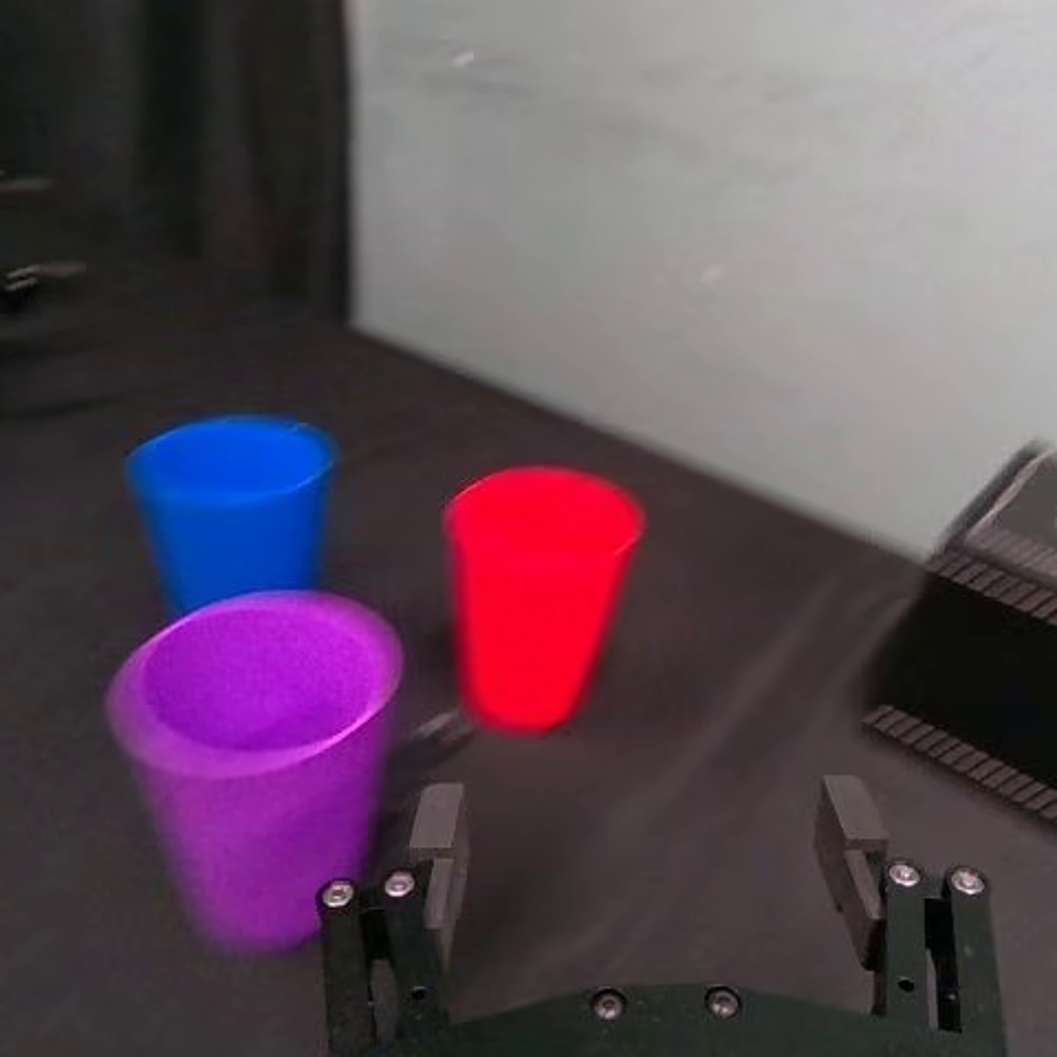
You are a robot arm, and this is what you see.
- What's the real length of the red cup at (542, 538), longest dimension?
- approx. 9.8 cm
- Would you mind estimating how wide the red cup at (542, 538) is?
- approx. 5.7 cm
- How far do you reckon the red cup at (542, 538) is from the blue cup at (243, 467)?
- approx. 12.1 cm
